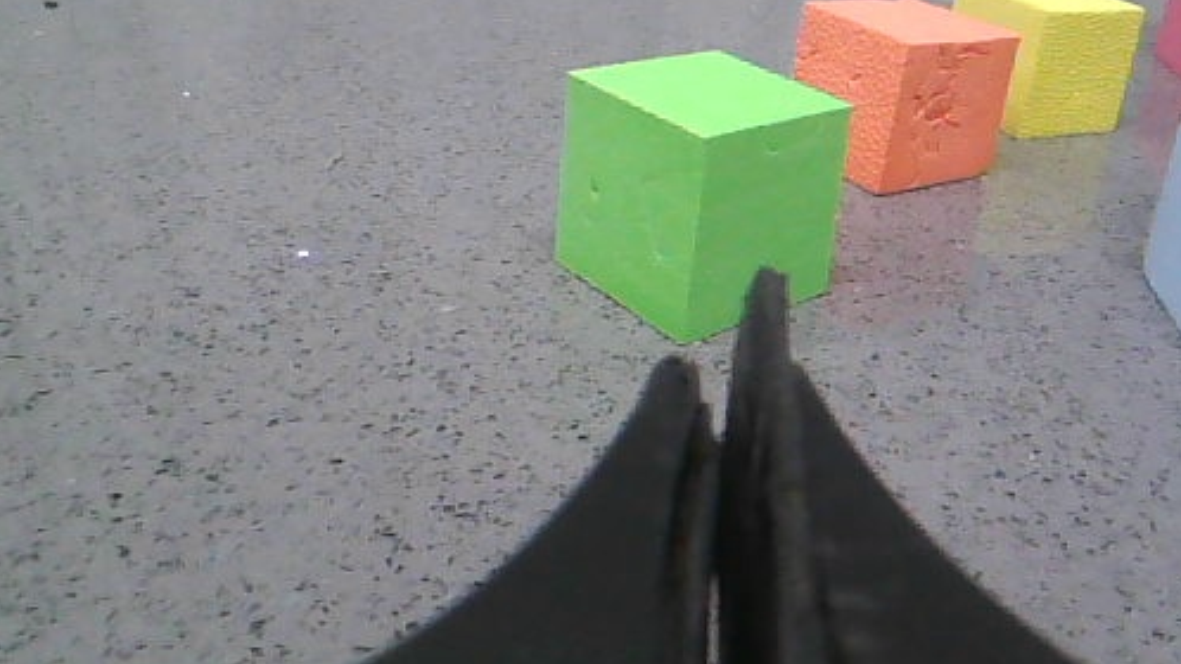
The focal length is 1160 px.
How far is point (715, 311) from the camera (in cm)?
32.3
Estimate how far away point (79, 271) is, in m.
0.319
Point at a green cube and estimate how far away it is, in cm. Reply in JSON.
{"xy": [698, 188], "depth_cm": 30.3}
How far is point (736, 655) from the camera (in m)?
0.095
